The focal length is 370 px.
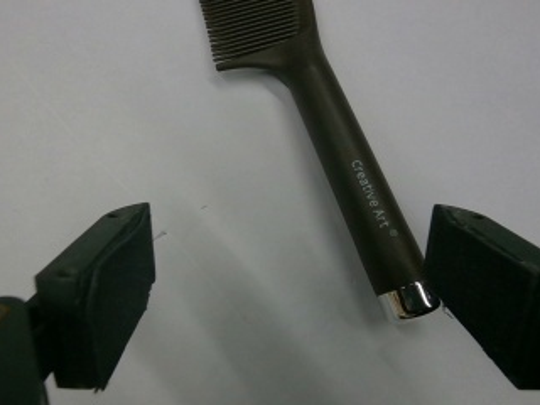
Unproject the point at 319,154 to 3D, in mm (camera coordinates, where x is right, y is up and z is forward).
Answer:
(18, 18, 136)

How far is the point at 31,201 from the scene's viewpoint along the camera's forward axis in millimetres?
132

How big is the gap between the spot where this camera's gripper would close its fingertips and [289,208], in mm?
28

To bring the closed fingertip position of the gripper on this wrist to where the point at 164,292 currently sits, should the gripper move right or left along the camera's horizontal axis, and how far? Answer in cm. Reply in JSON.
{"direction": "left", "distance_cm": 4.2}

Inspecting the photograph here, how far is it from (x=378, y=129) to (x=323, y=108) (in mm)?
31

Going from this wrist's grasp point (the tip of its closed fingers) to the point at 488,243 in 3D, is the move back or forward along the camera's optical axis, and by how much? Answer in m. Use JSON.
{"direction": "back", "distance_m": 0.037}

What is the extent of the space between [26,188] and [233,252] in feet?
0.267

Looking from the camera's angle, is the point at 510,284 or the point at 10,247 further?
the point at 10,247

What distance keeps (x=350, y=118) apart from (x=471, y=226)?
0.222ft

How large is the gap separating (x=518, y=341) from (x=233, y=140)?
0.111 metres

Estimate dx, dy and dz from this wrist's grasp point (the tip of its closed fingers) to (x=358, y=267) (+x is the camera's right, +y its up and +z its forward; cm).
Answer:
(2.7, -1.7, 2.2)

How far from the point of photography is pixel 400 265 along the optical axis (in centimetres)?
11.6

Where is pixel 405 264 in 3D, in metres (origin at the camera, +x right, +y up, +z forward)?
(0.043, -0.019, 0.116)

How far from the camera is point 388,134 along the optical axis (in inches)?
6.06

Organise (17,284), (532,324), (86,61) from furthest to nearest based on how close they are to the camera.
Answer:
1. (86,61)
2. (17,284)
3. (532,324)

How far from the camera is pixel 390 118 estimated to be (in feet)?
0.513

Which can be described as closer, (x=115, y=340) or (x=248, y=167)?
(x=115, y=340)

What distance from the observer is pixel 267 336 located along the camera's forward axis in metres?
0.125

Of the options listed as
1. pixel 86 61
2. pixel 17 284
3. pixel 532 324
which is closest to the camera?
pixel 532 324

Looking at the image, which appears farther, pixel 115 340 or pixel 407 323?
pixel 407 323

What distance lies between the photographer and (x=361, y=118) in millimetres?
155

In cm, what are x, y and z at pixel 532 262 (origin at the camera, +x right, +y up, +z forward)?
(4.8, -1.1, 6.7)

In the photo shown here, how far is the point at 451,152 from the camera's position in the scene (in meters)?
0.154

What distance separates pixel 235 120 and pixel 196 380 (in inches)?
3.83

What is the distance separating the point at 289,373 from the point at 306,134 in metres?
0.090

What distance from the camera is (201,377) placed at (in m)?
0.119

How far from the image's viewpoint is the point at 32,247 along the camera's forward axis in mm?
127
